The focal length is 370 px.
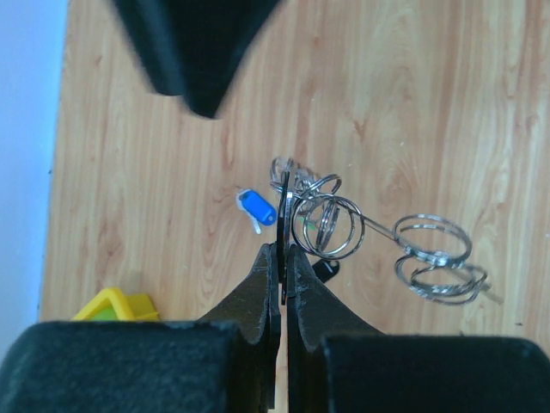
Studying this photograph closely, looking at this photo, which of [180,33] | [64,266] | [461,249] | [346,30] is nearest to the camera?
[180,33]

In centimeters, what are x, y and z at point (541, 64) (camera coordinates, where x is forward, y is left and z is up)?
(29.7, -22.0, 11.7)

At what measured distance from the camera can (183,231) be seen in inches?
18.53

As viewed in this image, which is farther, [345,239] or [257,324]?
[345,239]

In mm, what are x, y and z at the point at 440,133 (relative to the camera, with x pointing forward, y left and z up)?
(332, -150, 66)

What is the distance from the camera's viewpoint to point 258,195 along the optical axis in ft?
1.363

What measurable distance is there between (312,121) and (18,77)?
1.575 feet

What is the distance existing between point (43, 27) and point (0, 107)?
14.8 cm

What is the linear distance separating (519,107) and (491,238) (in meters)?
0.113

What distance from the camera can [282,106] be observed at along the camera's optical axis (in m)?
0.411

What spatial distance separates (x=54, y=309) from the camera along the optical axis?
0.589 metres

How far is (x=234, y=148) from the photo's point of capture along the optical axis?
0.439 metres

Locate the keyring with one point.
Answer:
(284, 216)

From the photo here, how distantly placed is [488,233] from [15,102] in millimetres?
661

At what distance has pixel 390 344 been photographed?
3.4cm

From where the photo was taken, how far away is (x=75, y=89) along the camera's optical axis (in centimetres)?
58.8

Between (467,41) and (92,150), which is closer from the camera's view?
(467,41)

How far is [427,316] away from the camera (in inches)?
13.02
